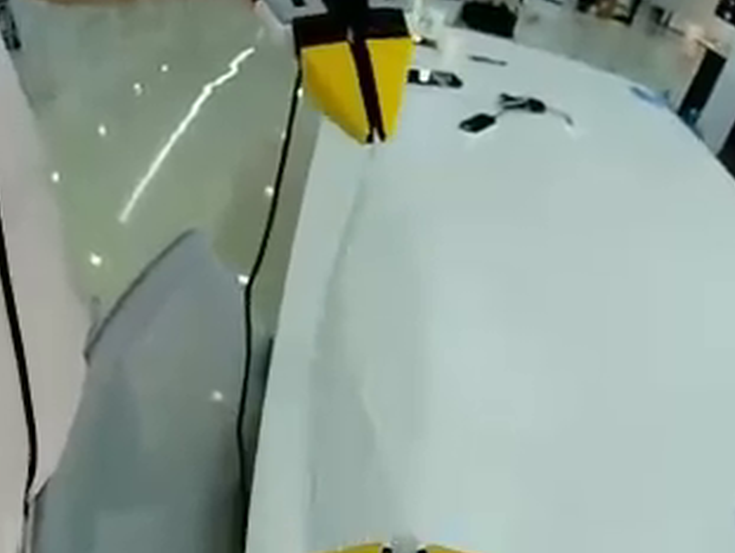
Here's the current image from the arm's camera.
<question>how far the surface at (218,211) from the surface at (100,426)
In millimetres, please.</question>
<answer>Approximately 1924 millimetres</answer>
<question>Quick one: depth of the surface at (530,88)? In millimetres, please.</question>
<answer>Approximately 1284 millimetres</answer>
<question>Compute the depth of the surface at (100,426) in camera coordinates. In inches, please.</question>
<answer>Approximately 12.1 inches</answer>
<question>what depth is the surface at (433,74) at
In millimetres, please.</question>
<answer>Approximately 1213 millimetres</answer>
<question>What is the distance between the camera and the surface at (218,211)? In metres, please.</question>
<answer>Approximately 2.131 metres</answer>
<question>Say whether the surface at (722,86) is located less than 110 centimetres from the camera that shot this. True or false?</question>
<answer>False</answer>
